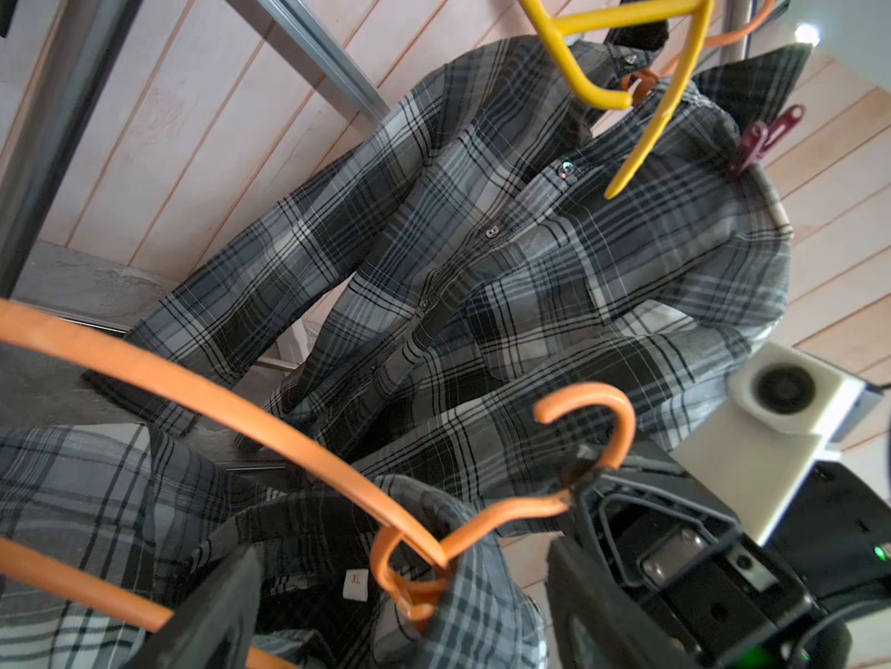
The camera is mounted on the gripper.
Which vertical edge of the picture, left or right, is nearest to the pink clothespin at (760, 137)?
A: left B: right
B
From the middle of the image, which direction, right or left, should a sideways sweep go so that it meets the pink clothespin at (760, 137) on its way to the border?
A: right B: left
A
